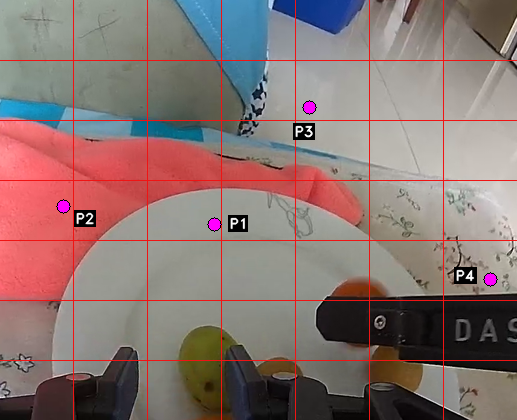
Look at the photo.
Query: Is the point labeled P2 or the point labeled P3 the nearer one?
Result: the point labeled P2
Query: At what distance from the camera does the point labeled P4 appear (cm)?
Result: 32.3cm
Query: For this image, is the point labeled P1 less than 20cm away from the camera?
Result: nope
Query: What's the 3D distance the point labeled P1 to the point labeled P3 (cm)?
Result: 95.8cm
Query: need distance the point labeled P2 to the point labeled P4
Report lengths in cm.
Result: 31.0cm
